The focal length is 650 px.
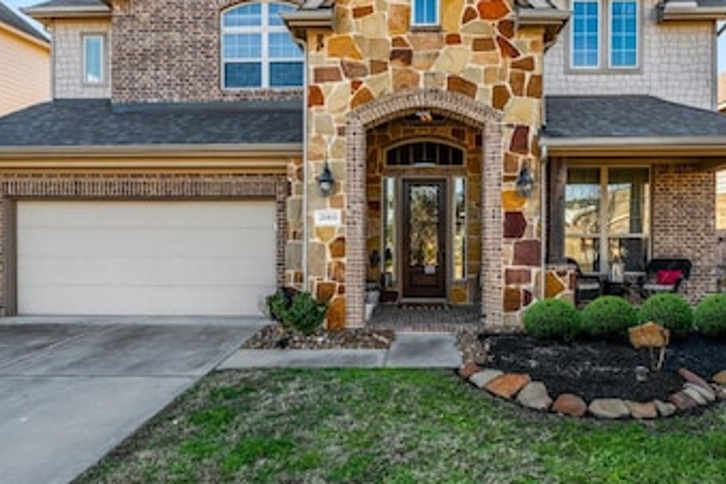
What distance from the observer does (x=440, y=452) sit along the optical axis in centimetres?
477

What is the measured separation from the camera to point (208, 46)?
12.6 meters

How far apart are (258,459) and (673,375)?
415 cm

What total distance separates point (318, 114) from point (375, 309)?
11.9 ft

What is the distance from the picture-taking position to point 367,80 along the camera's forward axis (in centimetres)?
931

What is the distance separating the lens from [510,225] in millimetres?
9142

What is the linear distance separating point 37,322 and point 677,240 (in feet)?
37.6

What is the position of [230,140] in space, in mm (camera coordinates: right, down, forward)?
(-2119, -1651, 10676)

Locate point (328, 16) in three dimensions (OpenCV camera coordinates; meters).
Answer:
(-0.45, -3.18, 9.16)

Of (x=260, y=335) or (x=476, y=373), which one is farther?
(x=260, y=335)

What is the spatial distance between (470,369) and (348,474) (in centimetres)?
276

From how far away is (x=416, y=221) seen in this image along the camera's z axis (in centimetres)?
1193

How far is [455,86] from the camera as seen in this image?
9.17 meters

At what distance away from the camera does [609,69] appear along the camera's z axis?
40.7 ft

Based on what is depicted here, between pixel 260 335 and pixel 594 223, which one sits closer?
pixel 260 335

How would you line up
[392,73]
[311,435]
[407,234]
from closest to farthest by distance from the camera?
[311,435]
[392,73]
[407,234]

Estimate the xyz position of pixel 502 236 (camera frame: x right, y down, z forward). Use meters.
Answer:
(2.02, -0.08, 9.16)

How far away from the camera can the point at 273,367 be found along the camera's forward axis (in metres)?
7.59

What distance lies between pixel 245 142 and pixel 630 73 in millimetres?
7571

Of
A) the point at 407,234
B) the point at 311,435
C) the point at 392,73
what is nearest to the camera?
the point at 311,435

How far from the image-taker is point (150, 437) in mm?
5374

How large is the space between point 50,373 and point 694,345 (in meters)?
7.55

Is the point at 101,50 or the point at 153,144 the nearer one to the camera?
the point at 153,144
